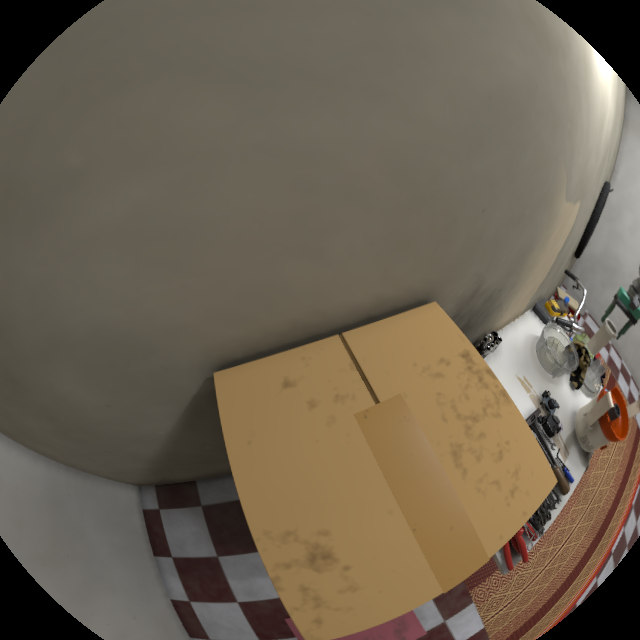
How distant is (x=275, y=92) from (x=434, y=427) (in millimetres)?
277

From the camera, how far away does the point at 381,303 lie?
0.258m

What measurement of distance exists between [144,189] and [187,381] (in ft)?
0.679

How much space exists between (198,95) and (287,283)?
0.504ft

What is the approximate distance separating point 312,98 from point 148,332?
0.703 feet

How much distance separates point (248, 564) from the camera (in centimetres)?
45.9

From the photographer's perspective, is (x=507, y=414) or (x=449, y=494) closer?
(x=449, y=494)

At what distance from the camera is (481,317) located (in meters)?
0.448

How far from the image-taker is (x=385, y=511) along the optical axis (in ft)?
0.444

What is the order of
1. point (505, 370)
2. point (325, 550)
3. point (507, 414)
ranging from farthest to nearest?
point (505, 370) > point (507, 414) > point (325, 550)

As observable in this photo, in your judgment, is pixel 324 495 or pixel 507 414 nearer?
pixel 324 495

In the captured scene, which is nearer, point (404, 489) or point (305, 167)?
point (305, 167)

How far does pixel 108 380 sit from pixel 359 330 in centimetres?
29.8

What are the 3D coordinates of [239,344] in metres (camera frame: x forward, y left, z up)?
(0.220, 0.080, -0.024)

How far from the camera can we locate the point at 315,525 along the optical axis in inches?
5.13

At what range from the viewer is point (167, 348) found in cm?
18.6

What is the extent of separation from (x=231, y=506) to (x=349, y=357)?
82.4 cm

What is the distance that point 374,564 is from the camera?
10.4 centimetres

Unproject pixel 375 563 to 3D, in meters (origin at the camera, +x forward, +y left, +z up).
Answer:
(0.104, -0.043, -0.187)

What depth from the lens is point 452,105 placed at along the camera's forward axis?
0.350ft

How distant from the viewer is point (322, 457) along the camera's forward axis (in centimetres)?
17.0

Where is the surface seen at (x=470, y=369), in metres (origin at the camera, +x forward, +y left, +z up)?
(0.217, -0.167, -0.055)

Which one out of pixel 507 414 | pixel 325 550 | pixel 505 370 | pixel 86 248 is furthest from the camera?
pixel 505 370
